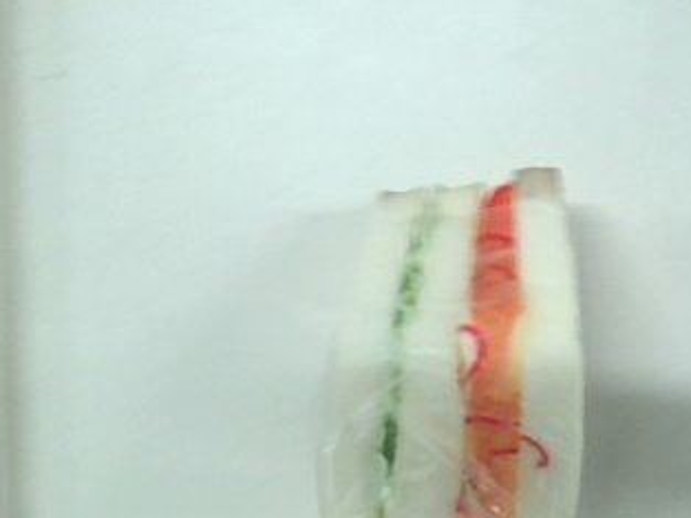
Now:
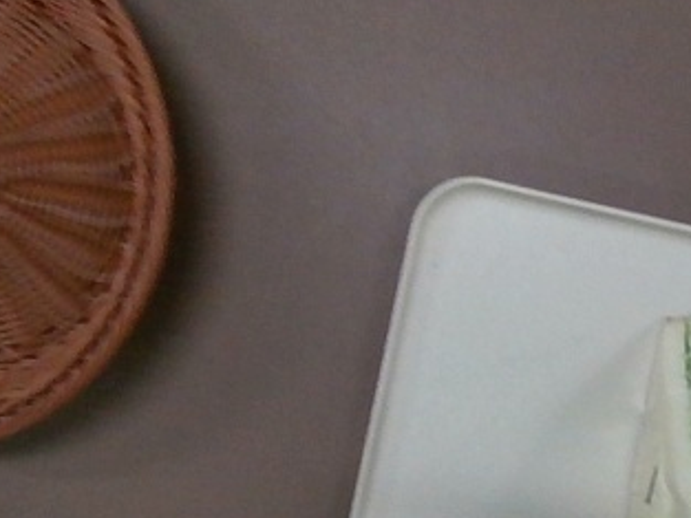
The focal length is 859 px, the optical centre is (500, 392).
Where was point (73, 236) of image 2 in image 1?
out of view
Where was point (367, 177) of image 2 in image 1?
out of view
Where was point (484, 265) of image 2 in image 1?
[145, 60]
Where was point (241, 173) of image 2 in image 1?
out of view
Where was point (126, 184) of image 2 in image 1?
out of view
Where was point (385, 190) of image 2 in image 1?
out of view
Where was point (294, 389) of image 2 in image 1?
out of view
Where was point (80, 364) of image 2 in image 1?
out of view
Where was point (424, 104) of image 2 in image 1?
out of view
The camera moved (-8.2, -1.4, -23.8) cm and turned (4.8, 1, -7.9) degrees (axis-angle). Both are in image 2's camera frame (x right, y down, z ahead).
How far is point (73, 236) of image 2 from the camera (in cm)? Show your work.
In image 1: out of view, so can't triangulate
Depth ≈ 47.5 cm
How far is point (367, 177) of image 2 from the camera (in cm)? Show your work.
In image 1: out of view, so can't triangulate
Depth ≈ 48.1 cm
